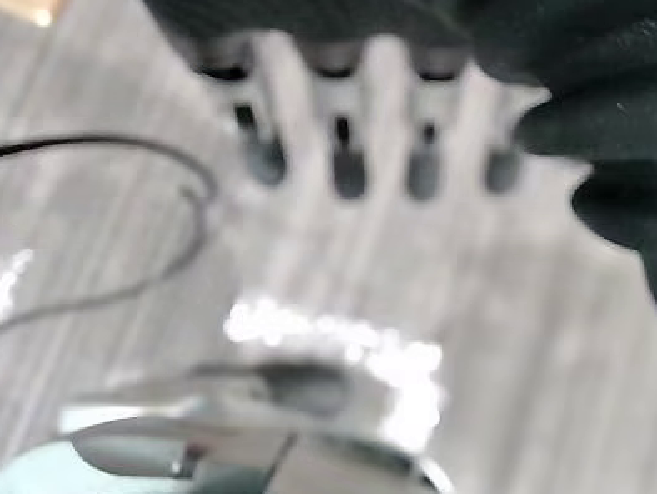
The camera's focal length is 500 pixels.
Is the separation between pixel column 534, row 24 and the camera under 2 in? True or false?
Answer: false
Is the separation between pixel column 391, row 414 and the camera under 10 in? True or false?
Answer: false
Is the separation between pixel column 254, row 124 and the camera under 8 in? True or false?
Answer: true
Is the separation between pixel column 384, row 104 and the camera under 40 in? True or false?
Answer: true
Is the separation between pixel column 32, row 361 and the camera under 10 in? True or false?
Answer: false
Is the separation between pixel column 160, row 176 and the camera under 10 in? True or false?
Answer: false
